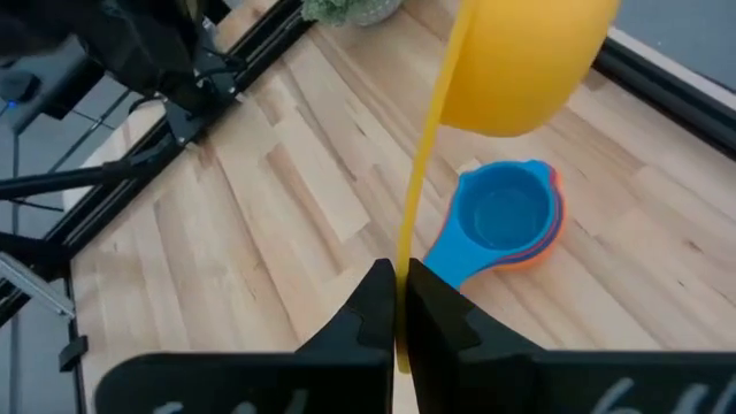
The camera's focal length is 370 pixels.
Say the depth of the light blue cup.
30.9 centimetres
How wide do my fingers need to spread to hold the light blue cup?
9.4 centimetres
